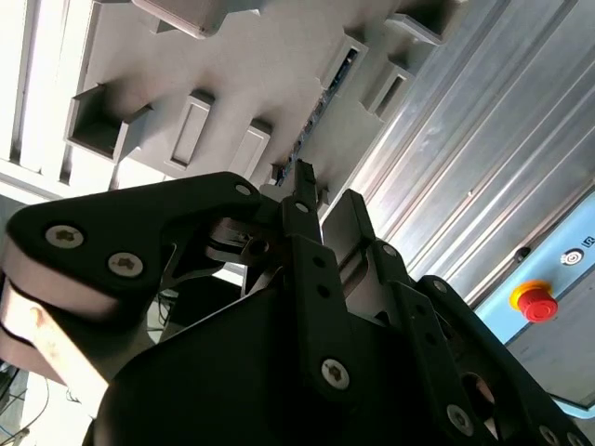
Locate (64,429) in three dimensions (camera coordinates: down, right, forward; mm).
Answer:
(1023, -1129, 1774)

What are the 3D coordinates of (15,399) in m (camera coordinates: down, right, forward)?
(0.841, -1.318, 1.710)

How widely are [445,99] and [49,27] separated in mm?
284

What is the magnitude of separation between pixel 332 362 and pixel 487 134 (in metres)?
0.28

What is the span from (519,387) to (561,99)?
26.8cm

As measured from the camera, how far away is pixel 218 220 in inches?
4.07

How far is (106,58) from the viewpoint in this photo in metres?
0.26

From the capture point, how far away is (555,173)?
1.000ft

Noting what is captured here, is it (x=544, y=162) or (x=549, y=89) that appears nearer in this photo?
(x=549, y=89)

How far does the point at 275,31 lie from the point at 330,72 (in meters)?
0.05

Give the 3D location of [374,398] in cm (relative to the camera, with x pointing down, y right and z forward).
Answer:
(3.5, 1.5, 7.2)

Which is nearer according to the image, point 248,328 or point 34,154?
point 248,328

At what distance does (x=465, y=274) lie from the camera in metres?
0.36

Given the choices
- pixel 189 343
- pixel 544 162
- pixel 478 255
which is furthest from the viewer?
pixel 478 255

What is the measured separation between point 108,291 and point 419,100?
0.865ft

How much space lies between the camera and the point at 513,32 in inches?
9.82

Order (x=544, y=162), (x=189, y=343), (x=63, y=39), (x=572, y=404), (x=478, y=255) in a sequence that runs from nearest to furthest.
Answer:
1. (x=189, y=343)
2. (x=63, y=39)
3. (x=544, y=162)
4. (x=478, y=255)
5. (x=572, y=404)

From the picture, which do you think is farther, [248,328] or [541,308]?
[541,308]

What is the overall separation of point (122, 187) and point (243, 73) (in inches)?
5.79

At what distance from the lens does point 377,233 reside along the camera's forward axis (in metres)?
0.34

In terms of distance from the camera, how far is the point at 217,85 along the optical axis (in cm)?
26.4

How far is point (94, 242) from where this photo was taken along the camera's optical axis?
72 millimetres

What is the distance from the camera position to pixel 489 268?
35.6 centimetres
